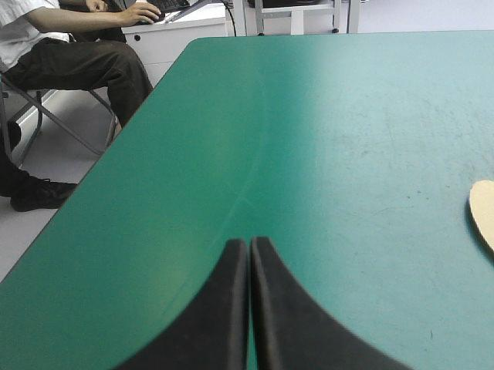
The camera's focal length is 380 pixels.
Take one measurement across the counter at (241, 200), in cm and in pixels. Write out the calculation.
Physical size ≈ 39.6 cm
Endpoints: (69, 200), (465, 200)
Size in the image = 465 - 69 = 396 px
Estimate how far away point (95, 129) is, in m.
2.058
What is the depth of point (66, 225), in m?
0.379
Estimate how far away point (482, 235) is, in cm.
32.8
